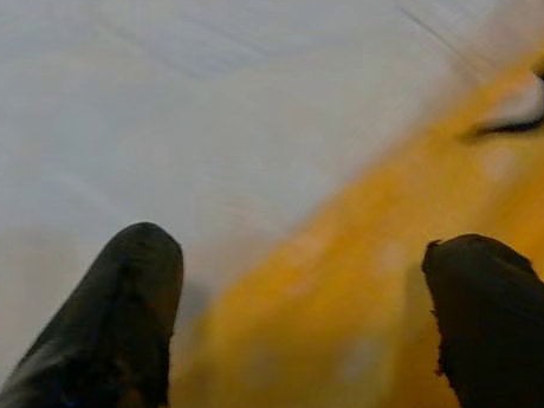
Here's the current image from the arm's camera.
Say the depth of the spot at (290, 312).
0.117 m.
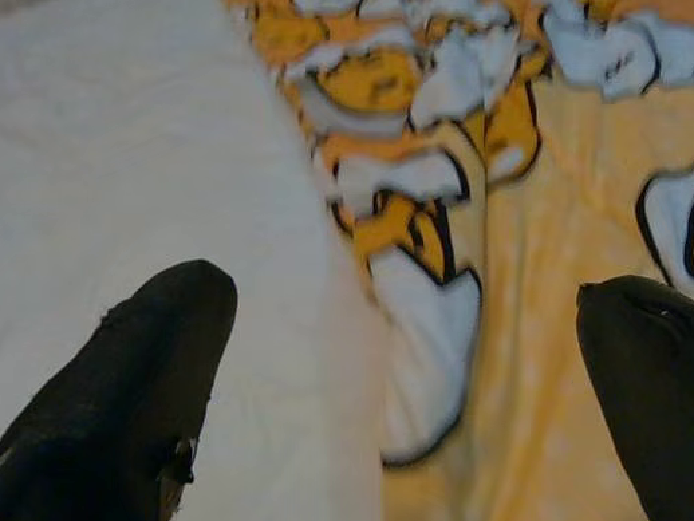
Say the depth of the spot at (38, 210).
0.486 m.
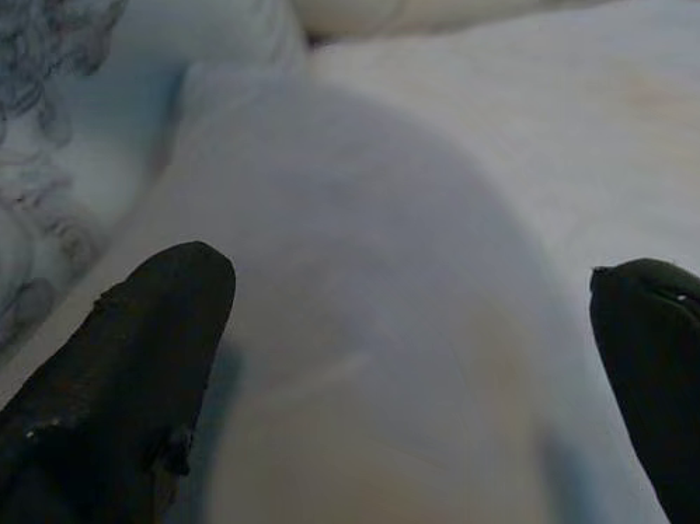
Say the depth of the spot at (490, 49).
0.865 m.
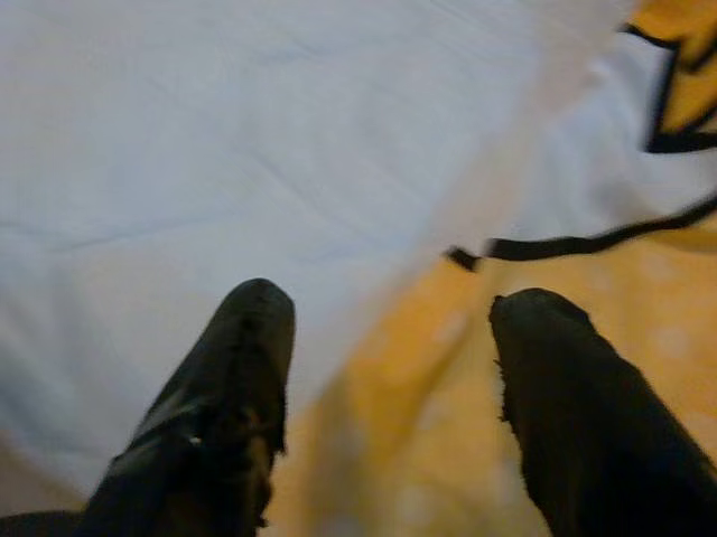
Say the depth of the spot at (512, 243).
0.158 m.
